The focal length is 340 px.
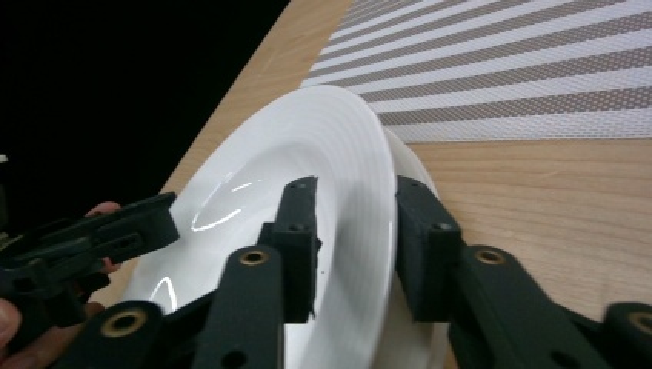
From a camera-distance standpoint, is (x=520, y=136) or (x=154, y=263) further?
(x=154, y=263)

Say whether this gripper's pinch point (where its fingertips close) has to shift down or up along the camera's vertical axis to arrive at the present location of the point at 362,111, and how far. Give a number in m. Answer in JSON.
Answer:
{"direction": "up", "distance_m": 0.034}

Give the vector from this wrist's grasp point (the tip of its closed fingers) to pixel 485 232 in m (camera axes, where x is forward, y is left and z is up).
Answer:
(0.031, -0.060, -0.014)

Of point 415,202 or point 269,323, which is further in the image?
point 415,202

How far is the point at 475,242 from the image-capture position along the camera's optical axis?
144 millimetres

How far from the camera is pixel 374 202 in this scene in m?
0.093

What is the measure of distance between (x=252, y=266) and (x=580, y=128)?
14.9cm

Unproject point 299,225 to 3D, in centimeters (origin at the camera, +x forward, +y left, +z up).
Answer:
(7.6, 0.6, -0.9)

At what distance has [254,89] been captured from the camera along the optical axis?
16.98 inches

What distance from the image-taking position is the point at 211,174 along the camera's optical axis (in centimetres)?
22.6

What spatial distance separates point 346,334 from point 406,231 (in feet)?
0.092

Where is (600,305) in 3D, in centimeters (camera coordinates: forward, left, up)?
(10.7, -8.9, -3.9)

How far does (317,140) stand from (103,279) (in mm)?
172

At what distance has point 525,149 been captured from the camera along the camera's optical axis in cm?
15.2

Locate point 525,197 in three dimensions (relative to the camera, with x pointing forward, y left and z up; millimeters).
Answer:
(140, -84, -6)

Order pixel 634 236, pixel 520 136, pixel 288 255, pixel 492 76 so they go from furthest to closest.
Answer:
pixel 492 76
pixel 520 136
pixel 634 236
pixel 288 255

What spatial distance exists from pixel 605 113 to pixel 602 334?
118 millimetres

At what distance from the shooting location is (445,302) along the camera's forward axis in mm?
73

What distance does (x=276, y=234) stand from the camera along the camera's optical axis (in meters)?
0.073

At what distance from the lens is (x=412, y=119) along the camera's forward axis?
0.211 metres

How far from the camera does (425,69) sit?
22.9 centimetres

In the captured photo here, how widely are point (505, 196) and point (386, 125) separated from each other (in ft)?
0.318

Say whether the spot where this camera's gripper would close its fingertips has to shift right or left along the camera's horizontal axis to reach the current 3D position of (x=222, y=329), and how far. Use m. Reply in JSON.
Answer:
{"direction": "left", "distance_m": 0.025}

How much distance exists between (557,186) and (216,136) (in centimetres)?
38.7

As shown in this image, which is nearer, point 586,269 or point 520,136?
point 586,269

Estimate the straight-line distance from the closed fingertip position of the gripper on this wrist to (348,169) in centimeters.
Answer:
1.3

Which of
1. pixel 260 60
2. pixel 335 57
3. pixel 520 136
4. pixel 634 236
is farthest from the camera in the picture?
pixel 260 60
